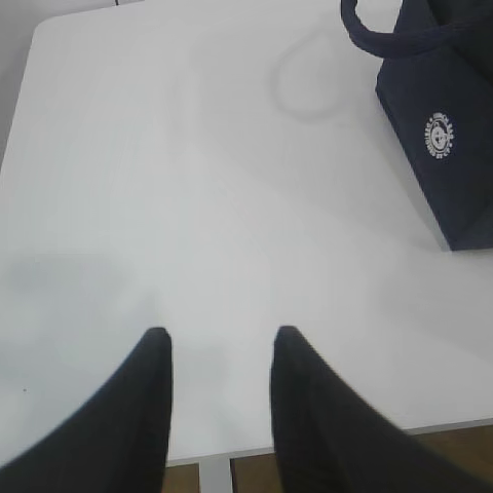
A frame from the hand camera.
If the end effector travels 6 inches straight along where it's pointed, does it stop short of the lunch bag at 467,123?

Yes

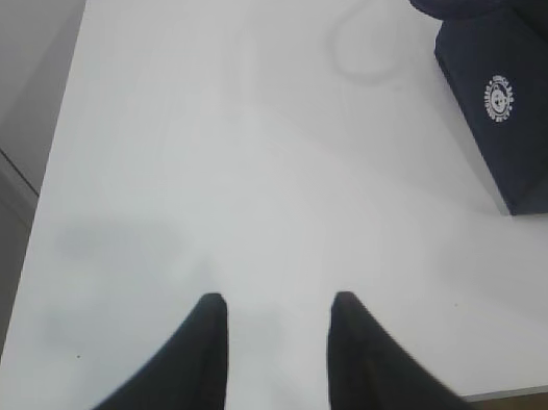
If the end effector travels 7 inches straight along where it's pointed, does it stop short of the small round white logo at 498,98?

Yes

